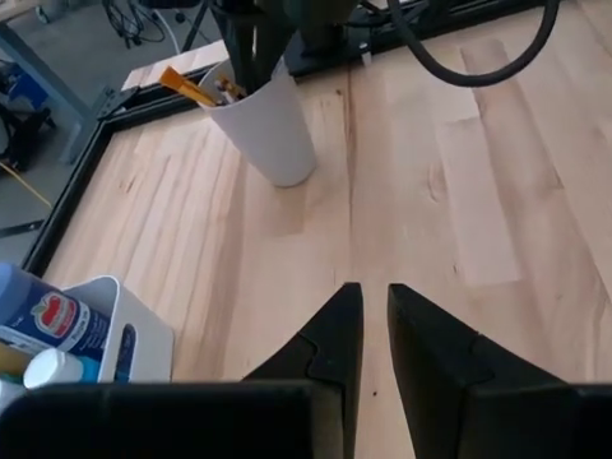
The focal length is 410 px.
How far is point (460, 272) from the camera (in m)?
0.33
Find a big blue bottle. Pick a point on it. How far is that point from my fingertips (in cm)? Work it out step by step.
Where the fingertips would meet: at (377, 305), depth ≈ 11.0 cm
Big blue bottle: at (8, 307), depth ≈ 27.1 cm
Forward = object depth − fingertip depth = 27.1 − 11.0 = 16.1 cm
Right of the fingertips ≈ -22.9 cm
Down from the fingertips ≈ 3.1 cm
Straight-line distance = √(forward² + right² + down²) = √(16.1² + (-22.9)² + 3.1²) = 28.2 cm
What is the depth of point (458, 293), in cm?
31.5
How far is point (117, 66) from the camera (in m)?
2.99
